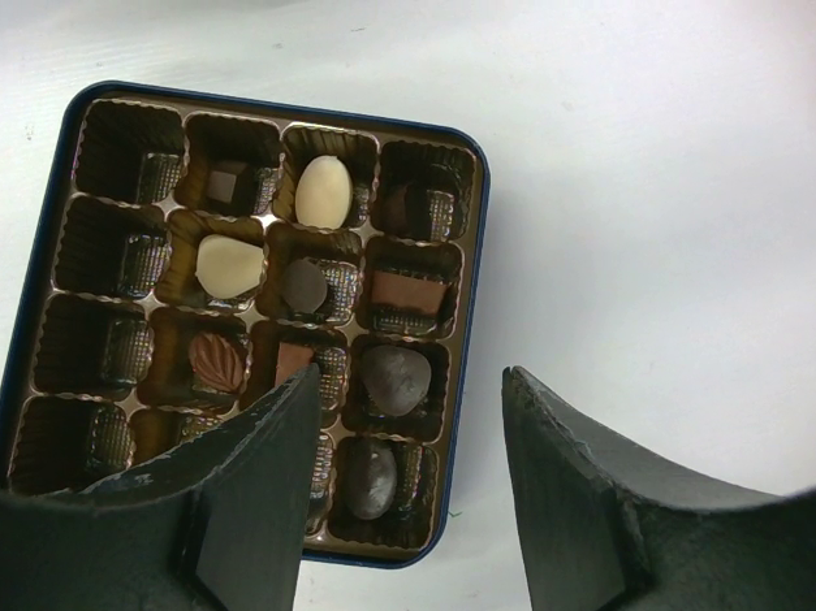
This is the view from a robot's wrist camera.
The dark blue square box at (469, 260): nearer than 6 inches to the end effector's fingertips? yes
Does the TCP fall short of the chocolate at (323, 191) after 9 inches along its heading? no
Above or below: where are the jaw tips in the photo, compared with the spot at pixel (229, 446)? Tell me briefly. The jaw tips appear above the spot at pixel (229, 446) in the photo.
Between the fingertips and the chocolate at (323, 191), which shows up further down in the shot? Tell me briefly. In the shot, the fingertips appear further down.
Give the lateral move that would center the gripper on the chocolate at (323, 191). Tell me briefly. Should be 1.6 inches to the left.
